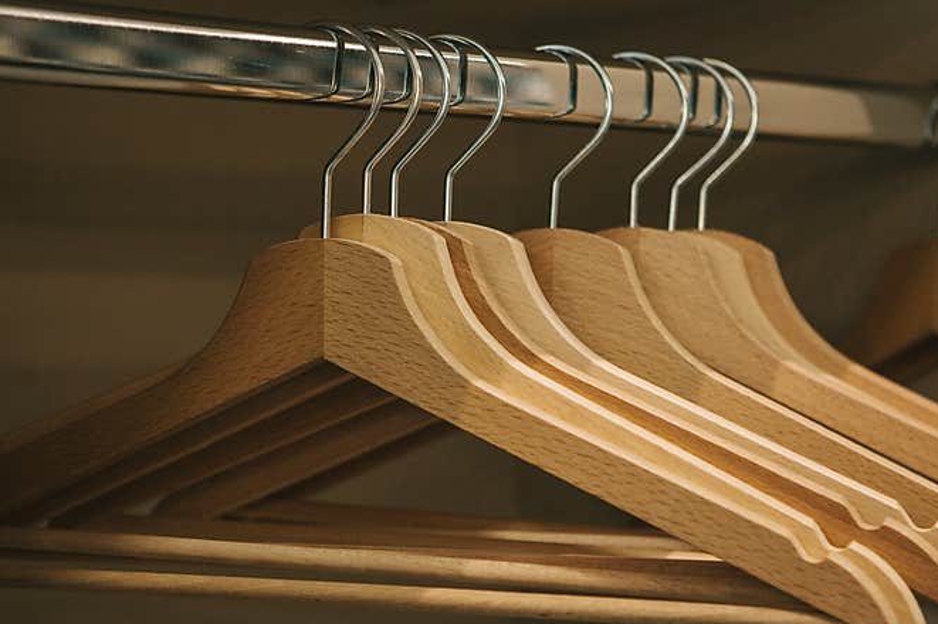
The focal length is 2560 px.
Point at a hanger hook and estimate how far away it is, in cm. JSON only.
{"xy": [362, 125], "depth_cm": 99.2}
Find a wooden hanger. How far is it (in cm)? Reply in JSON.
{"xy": [416, 362], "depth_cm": 92.9}
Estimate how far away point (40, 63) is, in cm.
94.2
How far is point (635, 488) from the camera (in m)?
0.902
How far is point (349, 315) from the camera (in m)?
0.934
